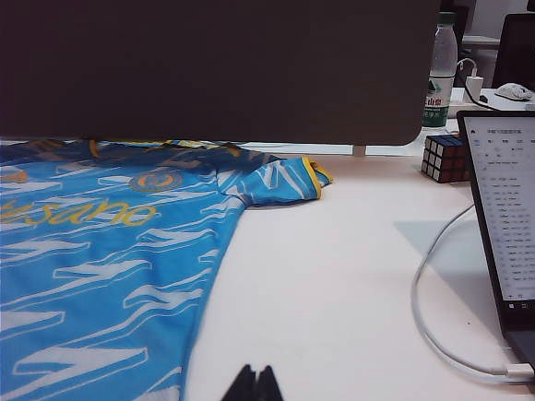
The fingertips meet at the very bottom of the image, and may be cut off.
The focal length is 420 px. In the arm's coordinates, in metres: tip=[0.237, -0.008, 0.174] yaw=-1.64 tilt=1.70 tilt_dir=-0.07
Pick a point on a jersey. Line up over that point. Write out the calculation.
Jersey: pixel (117, 229)
Spot straight below the gripper: below the image
Error right in the image ≈ -0.205 m
Error up in the image ≈ 0.364 m
Image right, in the arm's axes = (cos(yaw), sin(yaw)) = (cos(-1.64), sin(-1.64)) = (-0.069, -0.998)
Image up, in the arm's axes = (-sin(yaw), cos(yaw)) = (0.998, -0.069)
Move = error right · image right + error up · image up = -0.205 · (-0.069, -0.998) + 0.364 · (0.998, -0.069) = (0.377, 0.179) m
Goal = tip + move = (0.237, -0.008) + (0.377, 0.179) = (0.614, 0.171) m
Distance to move = √(0.377² + 0.179²) = 0.417 m
Lined up before moving (within 0.02 m)? 0.417 ≥ 0.02, so no
